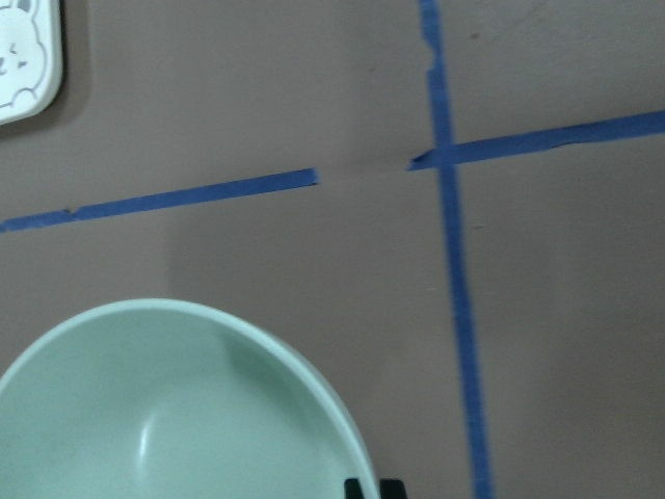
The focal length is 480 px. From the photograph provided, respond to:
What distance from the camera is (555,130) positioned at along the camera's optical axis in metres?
0.23

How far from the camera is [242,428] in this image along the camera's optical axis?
8.02 inches

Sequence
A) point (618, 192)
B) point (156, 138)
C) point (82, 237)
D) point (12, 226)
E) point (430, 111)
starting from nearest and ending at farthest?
point (618, 192)
point (430, 111)
point (156, 138)
point (82, 237)
point (12, 226)

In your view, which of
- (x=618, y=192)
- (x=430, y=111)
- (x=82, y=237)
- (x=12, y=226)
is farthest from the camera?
(x=12, y=226)

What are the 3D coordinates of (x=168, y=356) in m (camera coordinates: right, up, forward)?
(-0.068, -0.045, 0.200)

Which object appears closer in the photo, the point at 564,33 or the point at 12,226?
the point at 564,33

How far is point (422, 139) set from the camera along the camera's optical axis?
0.25 meters

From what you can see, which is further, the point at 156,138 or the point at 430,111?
the point at 156,138

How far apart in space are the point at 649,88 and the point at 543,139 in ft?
0.16

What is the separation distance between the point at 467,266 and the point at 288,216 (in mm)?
104

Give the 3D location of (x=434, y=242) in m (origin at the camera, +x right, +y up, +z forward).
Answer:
(0.052, 0.003, 0.247)

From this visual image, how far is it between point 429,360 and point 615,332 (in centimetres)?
8.6

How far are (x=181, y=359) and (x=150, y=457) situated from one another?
4.6 centimetres

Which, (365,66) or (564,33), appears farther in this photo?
(365,66)

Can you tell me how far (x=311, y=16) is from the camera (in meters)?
0.27

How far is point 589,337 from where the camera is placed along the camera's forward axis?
22.1 cm

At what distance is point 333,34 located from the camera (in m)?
0.27

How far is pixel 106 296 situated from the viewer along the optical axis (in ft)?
1.08

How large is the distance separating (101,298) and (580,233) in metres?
0.30

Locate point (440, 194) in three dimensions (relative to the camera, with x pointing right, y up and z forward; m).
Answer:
(0.054, 0.027, 0.246)

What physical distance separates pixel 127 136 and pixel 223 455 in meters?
0.22

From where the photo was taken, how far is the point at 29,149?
35.8cm

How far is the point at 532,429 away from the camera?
229 millimetres
